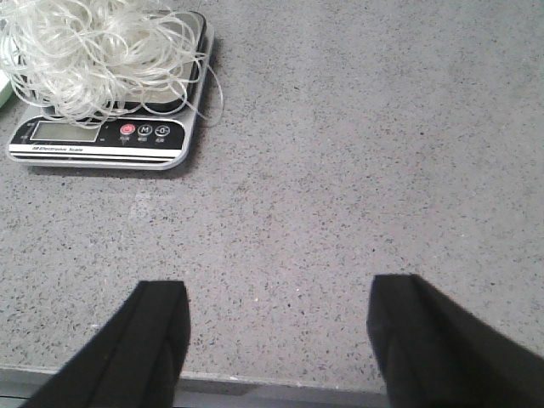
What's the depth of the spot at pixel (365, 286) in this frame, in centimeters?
28.9cm

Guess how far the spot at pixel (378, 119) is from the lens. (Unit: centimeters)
38.8cm

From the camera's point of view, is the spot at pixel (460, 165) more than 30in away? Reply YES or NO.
NO

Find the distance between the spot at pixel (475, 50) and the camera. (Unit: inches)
17.7in

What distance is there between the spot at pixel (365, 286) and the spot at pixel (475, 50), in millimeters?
311mm

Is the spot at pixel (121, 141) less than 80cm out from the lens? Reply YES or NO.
YES

